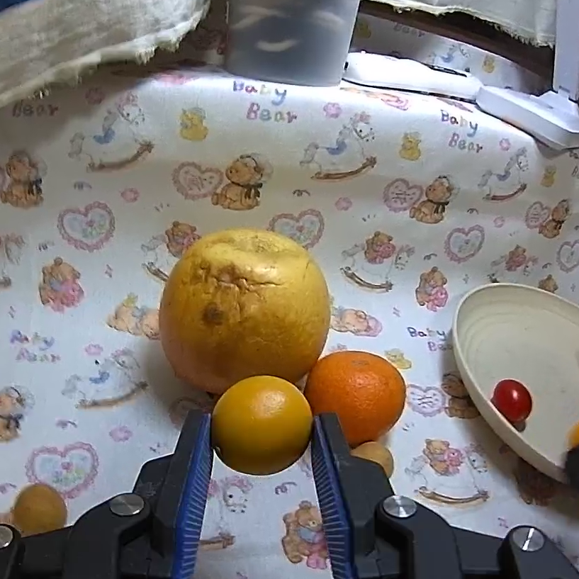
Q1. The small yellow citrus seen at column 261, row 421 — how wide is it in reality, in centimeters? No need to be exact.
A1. 3

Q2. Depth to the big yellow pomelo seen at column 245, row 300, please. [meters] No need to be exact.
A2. 0.19

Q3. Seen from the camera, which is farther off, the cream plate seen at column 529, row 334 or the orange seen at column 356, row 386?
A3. cream plate

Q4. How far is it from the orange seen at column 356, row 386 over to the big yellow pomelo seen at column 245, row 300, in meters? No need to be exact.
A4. 0.06

